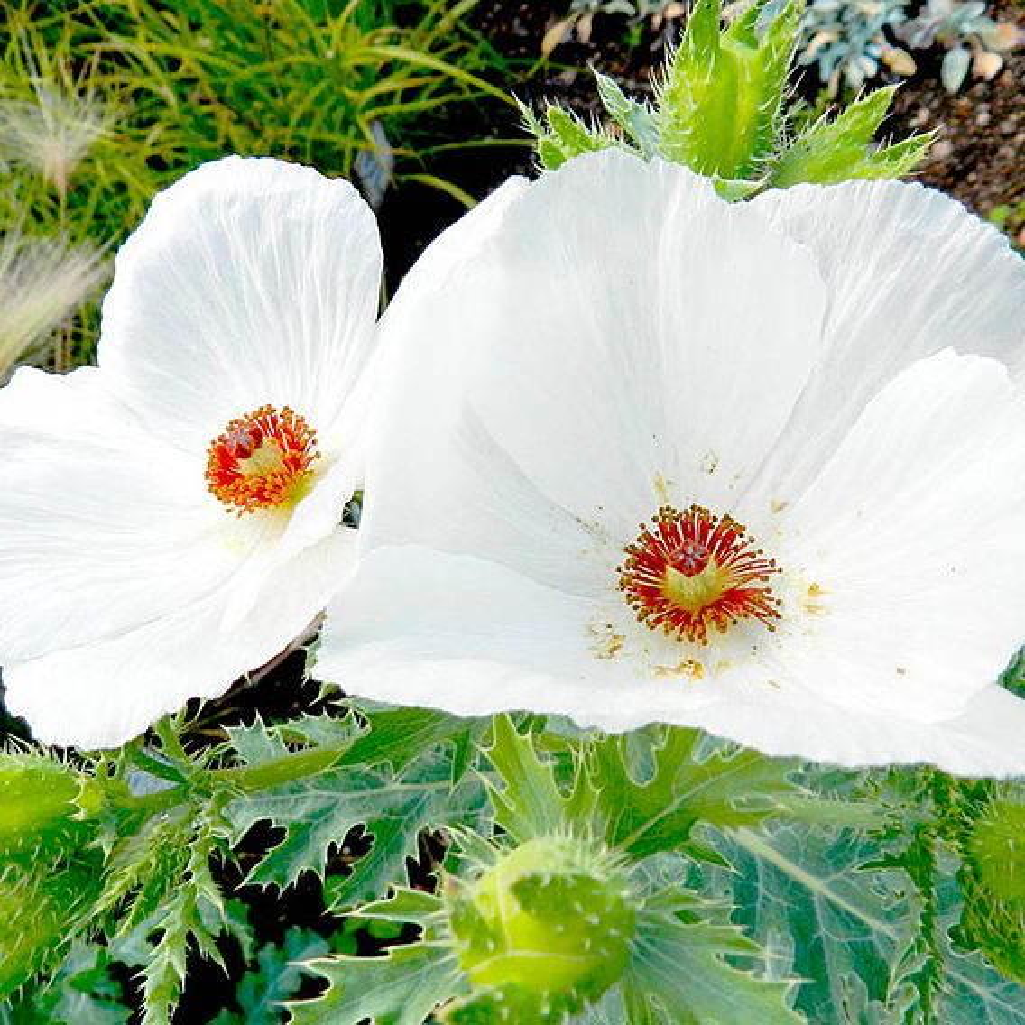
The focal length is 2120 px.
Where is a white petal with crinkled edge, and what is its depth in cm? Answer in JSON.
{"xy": [590, 361], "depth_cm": 26.0}
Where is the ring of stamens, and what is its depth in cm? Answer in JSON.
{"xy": [697, 574], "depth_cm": 26.5}
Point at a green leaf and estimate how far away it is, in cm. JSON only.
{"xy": [347, 811], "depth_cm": 33.0}
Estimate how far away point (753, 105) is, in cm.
27.3
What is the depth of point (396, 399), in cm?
24.0
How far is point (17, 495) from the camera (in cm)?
28.4
